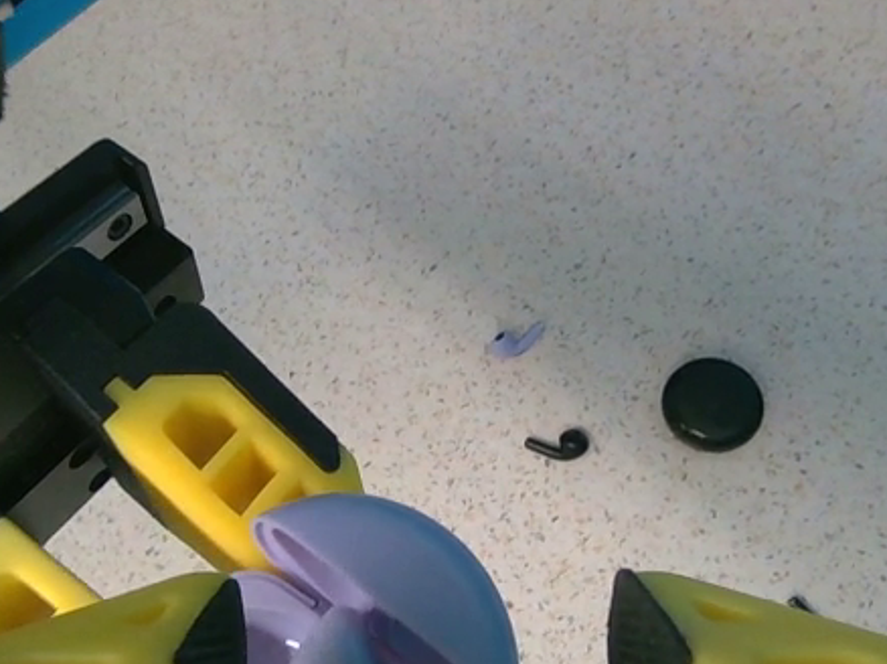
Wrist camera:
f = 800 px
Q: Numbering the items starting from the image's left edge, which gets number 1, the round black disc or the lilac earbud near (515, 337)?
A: the lilac earbud
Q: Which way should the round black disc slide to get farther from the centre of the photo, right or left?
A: right
